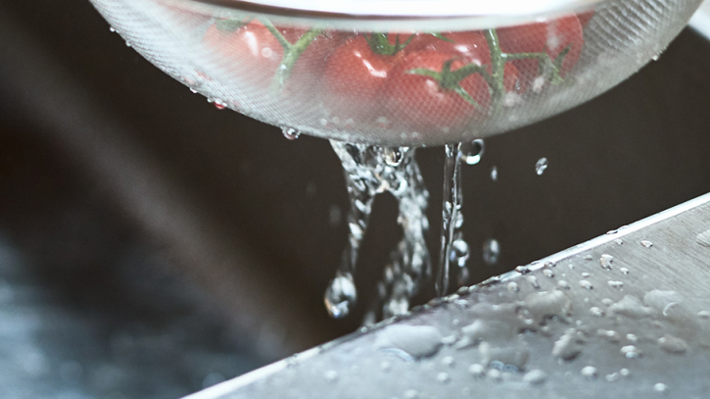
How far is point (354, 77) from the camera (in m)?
0.53
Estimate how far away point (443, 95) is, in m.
0.53
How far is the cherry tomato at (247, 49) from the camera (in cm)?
52.1
